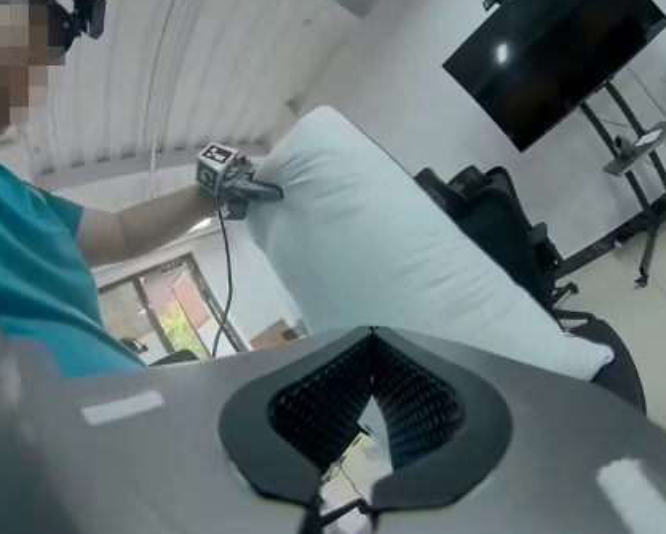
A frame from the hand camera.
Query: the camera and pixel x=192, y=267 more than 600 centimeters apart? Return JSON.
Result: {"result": false}
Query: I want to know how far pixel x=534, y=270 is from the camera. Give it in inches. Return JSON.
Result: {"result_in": 17.1}
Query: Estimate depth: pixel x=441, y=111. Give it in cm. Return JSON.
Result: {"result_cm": 139.4}
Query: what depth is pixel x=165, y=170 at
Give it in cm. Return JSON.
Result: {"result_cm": 202.0}
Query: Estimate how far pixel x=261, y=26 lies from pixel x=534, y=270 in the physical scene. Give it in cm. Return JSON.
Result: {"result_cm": 224.8}
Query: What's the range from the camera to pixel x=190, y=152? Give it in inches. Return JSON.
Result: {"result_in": 85.9}
